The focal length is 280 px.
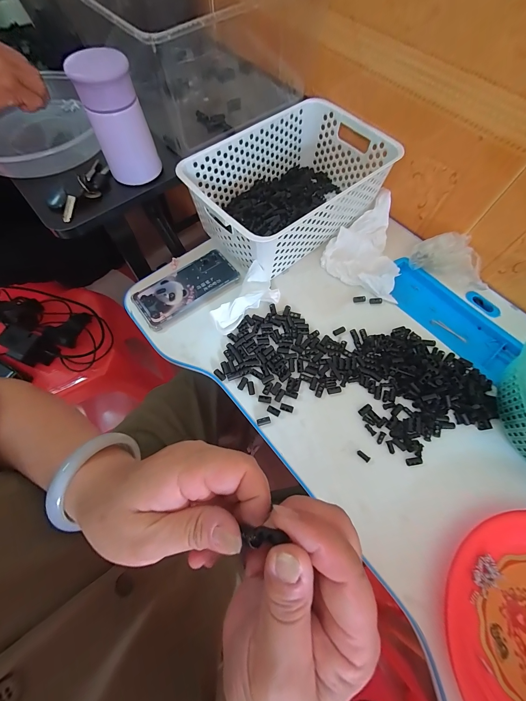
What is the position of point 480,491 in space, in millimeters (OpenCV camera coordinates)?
(267, 173, 340)

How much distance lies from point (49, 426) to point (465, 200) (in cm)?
62.8

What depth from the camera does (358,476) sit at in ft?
1.139

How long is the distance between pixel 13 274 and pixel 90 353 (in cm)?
34.5

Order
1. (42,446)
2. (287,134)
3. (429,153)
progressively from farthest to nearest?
(287,134) > (429,153) > (42,446)

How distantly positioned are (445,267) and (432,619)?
464mm

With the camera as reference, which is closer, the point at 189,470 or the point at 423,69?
the point at 189,470

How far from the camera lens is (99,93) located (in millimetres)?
318

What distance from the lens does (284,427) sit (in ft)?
1.224

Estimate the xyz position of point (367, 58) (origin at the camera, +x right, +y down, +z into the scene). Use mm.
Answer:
(158, -443, 421)

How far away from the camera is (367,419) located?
0.374m

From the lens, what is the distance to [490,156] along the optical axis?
381 mm

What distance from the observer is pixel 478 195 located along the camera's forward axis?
0.418 m

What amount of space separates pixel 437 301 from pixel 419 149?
24.3 cm

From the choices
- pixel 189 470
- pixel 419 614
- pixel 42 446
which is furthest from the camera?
pixel 419 614

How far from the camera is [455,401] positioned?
38.0cm

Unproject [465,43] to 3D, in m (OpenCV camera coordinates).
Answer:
(0.252, -0.383, 0.346)

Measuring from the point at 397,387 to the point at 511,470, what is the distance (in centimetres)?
16.9

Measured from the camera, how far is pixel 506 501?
33.5 cm

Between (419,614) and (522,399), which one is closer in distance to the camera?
(419,614)

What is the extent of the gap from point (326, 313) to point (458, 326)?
0.225 meters

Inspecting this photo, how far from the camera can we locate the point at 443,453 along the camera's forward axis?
0.360 meters
